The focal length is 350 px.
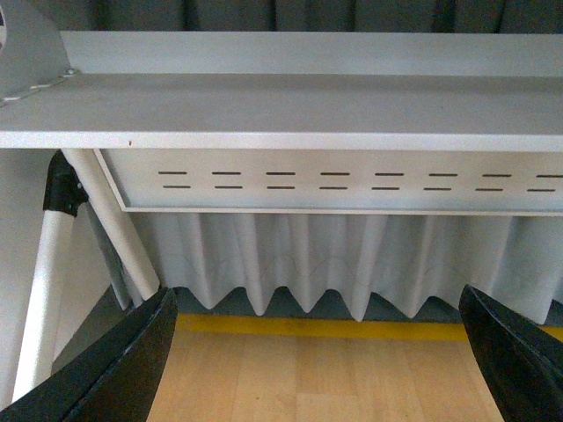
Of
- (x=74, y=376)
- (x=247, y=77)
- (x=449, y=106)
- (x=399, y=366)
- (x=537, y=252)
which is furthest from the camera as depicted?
(x=399, y=366)

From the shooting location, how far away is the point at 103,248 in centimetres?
67.4

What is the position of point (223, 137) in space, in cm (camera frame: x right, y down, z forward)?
(-5.8, -7.9, 35.4)

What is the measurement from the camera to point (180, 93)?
473mm

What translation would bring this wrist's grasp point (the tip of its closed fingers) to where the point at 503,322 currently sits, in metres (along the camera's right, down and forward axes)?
(0.043, 0.003, -0.021)

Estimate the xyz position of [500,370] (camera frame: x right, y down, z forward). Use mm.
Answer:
(52, 37, 82)

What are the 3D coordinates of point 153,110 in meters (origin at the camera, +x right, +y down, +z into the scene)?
(-0.153, -0.127, 0.418)

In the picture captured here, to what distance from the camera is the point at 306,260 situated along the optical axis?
0.704m

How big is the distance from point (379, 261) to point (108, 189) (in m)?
0.541

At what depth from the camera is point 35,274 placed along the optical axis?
451mm

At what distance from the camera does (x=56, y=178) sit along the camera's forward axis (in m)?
0.486

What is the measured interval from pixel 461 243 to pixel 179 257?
57.7cm

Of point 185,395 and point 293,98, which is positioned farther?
point 185,395

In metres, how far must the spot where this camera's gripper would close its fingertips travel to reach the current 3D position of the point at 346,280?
0.680

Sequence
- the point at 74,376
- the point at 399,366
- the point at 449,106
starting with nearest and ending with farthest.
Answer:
1. the point at 74,376
2. the point at 449,106
3. the point at 399,366

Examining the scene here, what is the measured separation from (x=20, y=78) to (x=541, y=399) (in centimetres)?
54.3

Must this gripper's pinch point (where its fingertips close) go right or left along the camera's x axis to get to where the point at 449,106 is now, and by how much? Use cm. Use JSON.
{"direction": "right", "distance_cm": 20.2}

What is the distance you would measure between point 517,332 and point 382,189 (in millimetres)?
483

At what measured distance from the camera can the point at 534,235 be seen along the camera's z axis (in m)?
0.657

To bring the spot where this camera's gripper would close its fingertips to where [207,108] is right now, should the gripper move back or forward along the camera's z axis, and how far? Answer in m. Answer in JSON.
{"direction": "forward", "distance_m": 0.321}

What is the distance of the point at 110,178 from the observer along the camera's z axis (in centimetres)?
51.4

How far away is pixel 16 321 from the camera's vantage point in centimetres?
48.0

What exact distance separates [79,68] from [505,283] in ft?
2.880

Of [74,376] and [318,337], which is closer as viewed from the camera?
[74,376]

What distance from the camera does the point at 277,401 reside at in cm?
67.4

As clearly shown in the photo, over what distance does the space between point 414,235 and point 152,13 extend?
60.9cm

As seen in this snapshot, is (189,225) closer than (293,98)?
No
